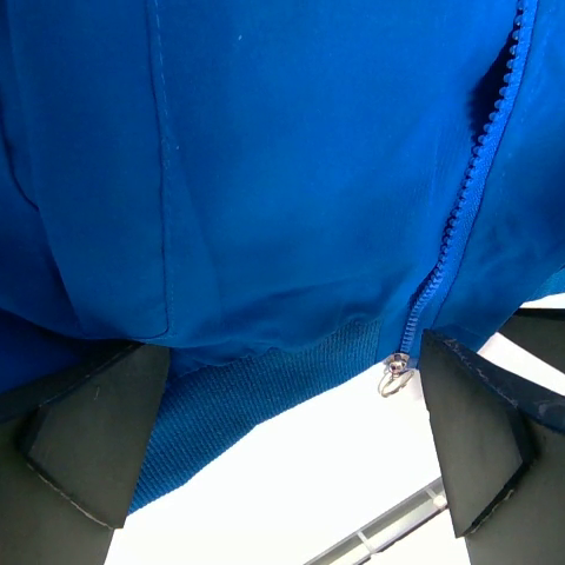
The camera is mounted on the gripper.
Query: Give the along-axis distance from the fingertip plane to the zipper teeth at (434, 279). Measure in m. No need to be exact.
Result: 0.03 metres
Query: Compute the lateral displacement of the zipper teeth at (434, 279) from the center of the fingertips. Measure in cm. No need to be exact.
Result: 5 centimetres right
